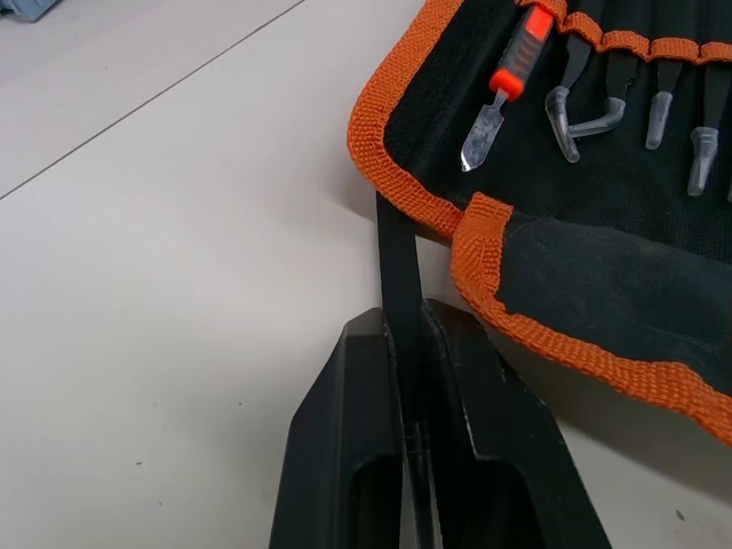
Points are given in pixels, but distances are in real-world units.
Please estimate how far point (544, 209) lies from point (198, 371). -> 0.091 meters
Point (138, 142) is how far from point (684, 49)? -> 0.178 meters
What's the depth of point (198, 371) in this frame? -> 0.099 meters
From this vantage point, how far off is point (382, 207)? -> 0.116 meters
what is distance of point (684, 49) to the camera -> 0.140 meters
